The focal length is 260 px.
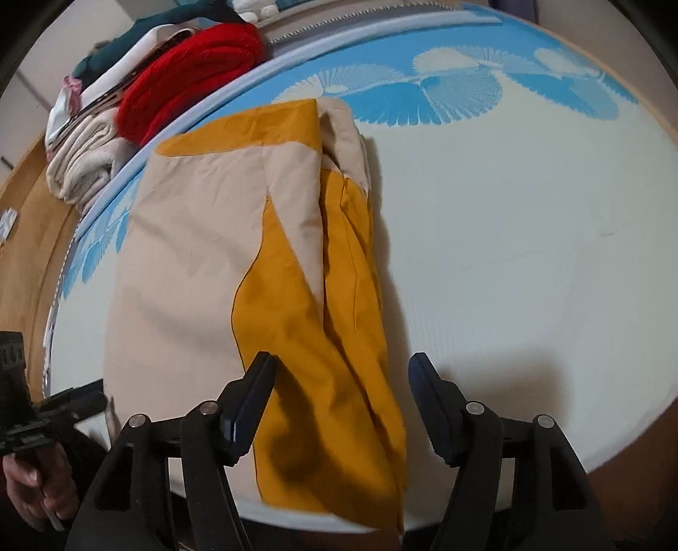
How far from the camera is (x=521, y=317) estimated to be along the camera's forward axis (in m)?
0.158

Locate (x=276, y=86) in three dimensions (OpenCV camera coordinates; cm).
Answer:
(-14.6, -46.0, 46.0)

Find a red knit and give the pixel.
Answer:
[191,72]

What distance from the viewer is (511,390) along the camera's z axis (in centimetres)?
14.3

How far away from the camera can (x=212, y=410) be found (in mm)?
73

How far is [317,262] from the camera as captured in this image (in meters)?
0.151

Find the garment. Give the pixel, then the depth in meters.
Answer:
[314, 322], 0.133 meters

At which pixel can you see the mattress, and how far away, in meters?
(530,254), 0.171 meters

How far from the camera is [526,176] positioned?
19.5 centimetres

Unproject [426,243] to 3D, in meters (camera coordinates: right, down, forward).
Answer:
(0.070, -0.035, 0.205)

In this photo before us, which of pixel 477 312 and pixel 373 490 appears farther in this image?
pixel 477 312

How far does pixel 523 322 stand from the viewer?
0.156 meters

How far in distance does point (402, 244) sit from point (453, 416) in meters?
0.160

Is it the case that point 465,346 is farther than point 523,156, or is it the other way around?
point 523,156

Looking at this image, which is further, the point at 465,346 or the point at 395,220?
the point at 395,220

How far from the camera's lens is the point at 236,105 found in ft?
1.611

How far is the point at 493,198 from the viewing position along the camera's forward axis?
0.655ft

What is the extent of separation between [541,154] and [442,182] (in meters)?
0.137

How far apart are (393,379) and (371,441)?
0.219ft

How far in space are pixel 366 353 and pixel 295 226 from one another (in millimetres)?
86
